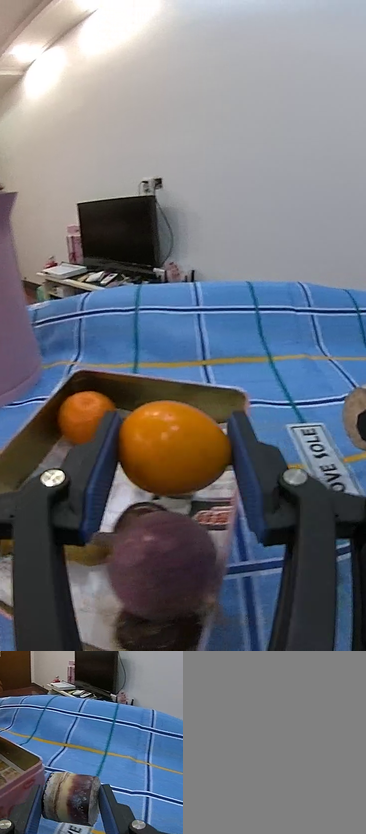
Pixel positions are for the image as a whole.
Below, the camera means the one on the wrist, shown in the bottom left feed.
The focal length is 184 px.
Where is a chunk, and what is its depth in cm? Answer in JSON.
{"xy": [71, 798], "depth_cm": 10.7}
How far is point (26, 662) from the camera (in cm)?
407.6
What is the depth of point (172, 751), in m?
0.304
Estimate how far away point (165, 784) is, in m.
0.244
